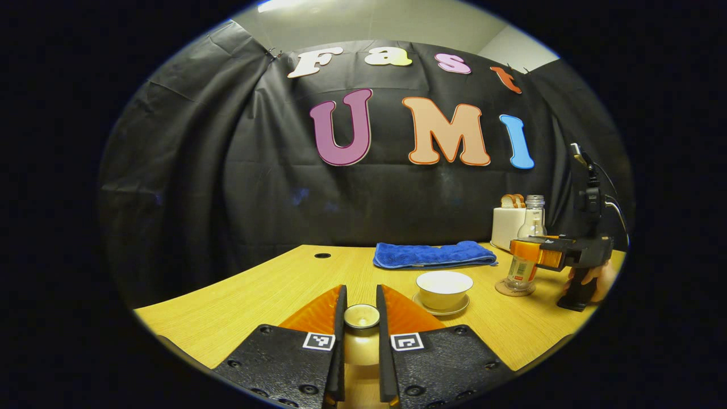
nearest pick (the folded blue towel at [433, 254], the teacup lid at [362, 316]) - The teacup lid.
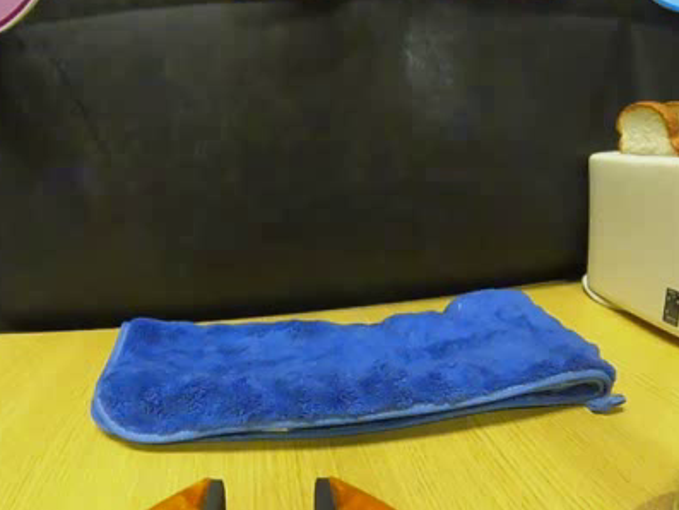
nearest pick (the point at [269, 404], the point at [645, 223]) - The point at [269, 404].
